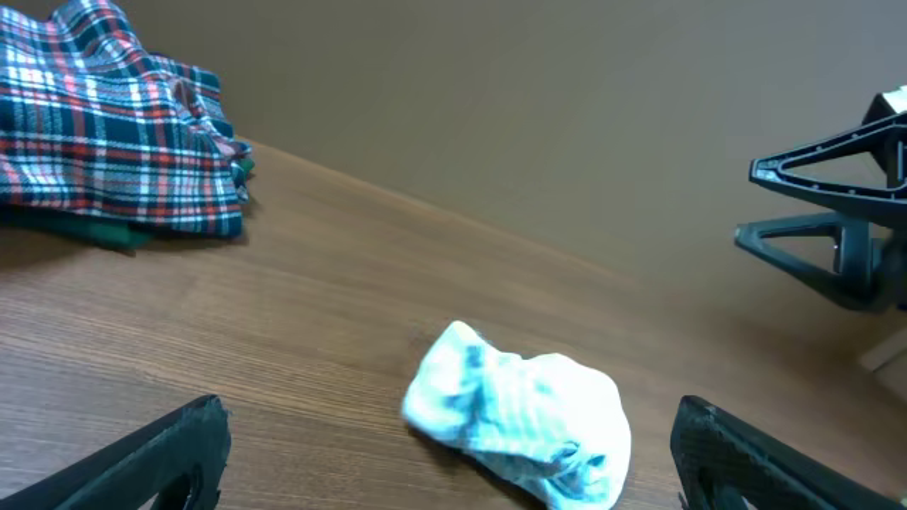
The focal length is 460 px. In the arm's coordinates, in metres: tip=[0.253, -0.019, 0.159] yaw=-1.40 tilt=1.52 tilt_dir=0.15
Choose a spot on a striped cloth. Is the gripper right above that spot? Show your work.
Striped cloth: at (121, 150)
Going straight down, the gripper lands: below the picture
Gap right in the picture ~ -0.203 m
Gap up in the picture ~ 0.239 m
Picture right, in the arm's axes = (cos(yaw), sin(yaw)) = (cos(-1.40), sin(-1.40)) = (0.170, -0.985)
Picture up, in the arm's axes = (-sin(yaw), cos(yaw)) = (0.985, 0.170)
Move = gap right * picture right + gap up * picture up = -0.203 * (0.170, -0.985) + 0.239 * (0.985, 0.170) = (0.201, 0.241) m
New position = tip + move = (0.253, -0.019) + (0.201, 0.241) = (0.454, 0.222) m
Length of the move = sqrt(0.201**2 + 0.241**2) = 0.314 m
Lined up (within 0.02 m)? 0.314 >= 0.02, so no
